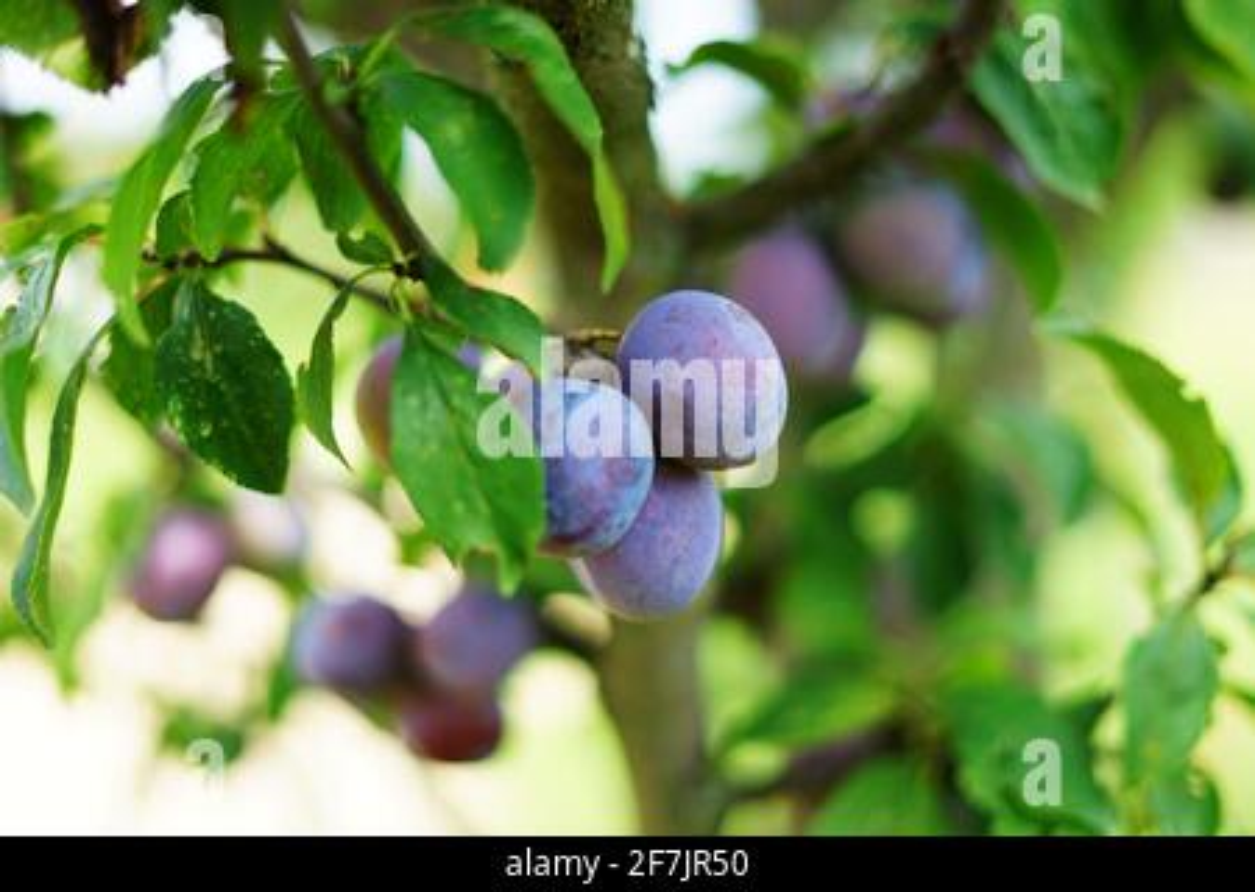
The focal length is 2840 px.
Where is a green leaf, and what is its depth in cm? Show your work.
Position in the image: (51, 505)
Opposite edges: (26, 625), (101, 327)
Apparent size = √((101 - 26)² + (625 - 327)²) = 307 px
Actual size ≈ 6.7 cm
Depth = focal length × actual size / apparent size = 2840 × 6.7 / 307 = 62.0 cm
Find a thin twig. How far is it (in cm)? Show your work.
Position in the image: (271, 257)
Opposite edges: (146, 252), (391, 302)
Apparent size = √((391 - 146)² + (302 - 252)²) = 250 px
Actual size ≈ 6.0 cm
Depth = focal length × actual size / apparent size = 2840 × 6.0 / 250 = 68.2 cm
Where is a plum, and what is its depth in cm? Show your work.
Position in the image: (704, 380)
Opposite edges: (653, 302), (754, 458)
Apparent size = √((754 - 653)² + (458 - 302)²) = 186 px
Actual size ≈ 4.0 cm
Depth = focal length × actual size / apparent size = 2840 × 4.0 / 186 = 61.1 cm
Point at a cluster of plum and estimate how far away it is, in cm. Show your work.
Position in the image: (648, 452)
Opposite edges: (380, 458), (782, 391)
Apparent size = √((782 - 380)² + (458 - 391)²) = 408 px
Actual size ≈ 8.8 cm
Depth = focal length × actual size / apparent size = 2840 × 8.8 / 408 = 61.3 cm
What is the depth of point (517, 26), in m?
0.597
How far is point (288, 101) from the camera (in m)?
0.614
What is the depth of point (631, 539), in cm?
62.1
